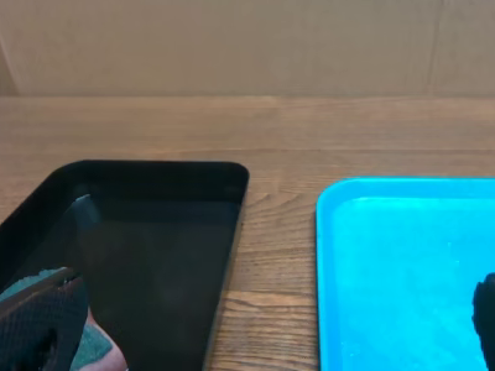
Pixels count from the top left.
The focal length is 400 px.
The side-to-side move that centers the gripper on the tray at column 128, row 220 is 14 centimeters to the left.
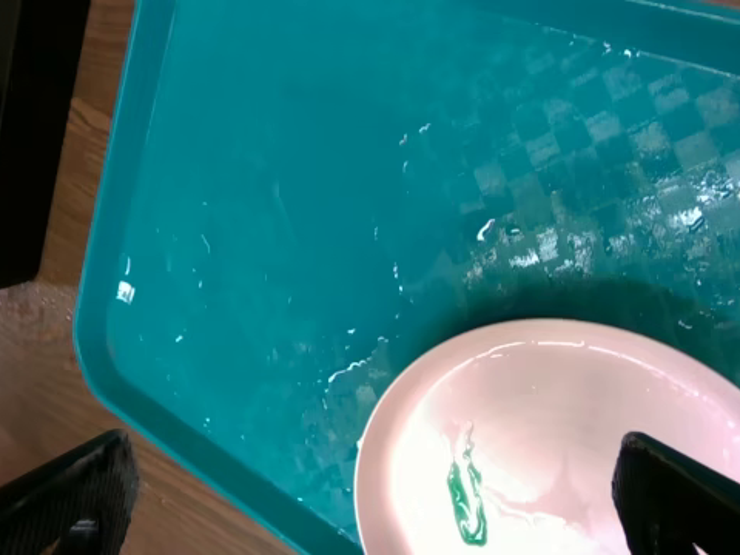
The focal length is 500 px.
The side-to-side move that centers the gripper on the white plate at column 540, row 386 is 7 centimeters to the right.
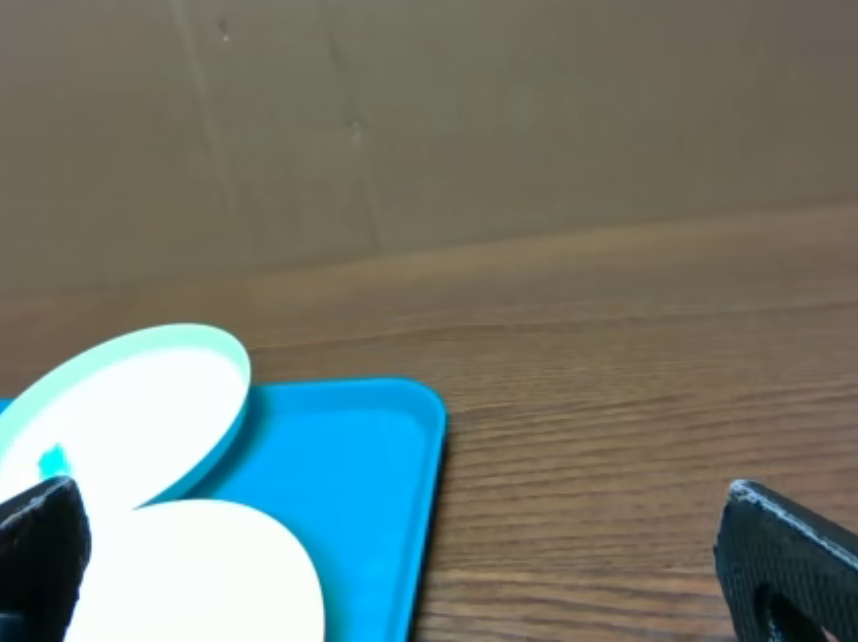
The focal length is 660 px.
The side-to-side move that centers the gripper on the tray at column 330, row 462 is 4 centimeters to the left.
